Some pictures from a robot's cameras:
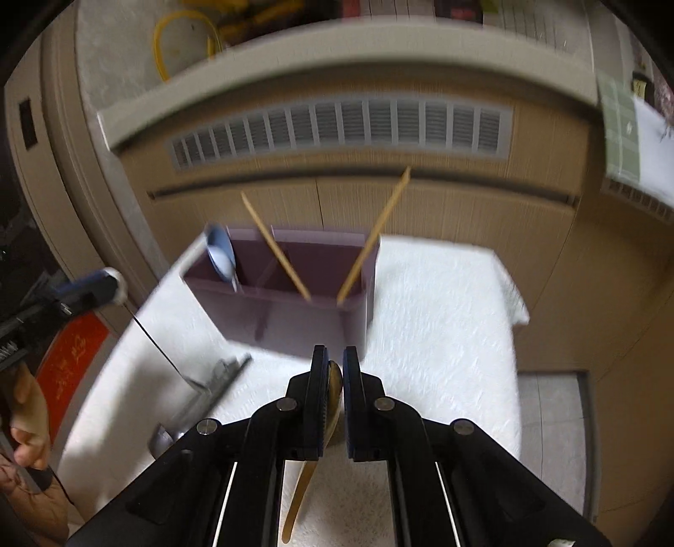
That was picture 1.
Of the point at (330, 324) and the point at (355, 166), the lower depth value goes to the point at (330, 324).
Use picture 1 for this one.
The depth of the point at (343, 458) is 0.193m.
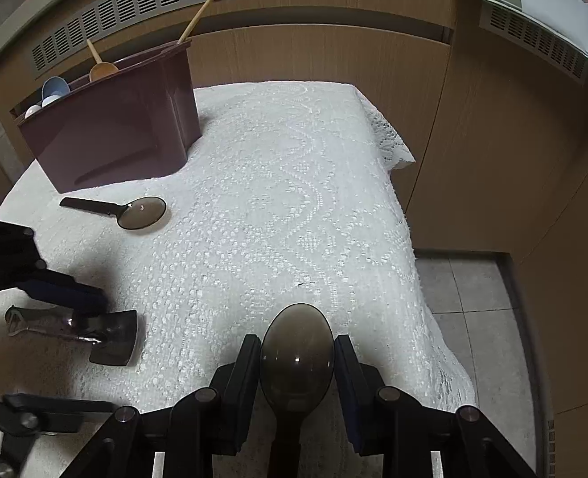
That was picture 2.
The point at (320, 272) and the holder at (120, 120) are 0.192m apart.
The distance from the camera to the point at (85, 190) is 0.222m.
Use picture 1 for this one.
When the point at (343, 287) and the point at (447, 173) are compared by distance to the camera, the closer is the point at (343, 287).
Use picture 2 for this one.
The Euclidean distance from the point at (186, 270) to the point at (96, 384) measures 0.090m.
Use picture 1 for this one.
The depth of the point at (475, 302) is 0.299m.
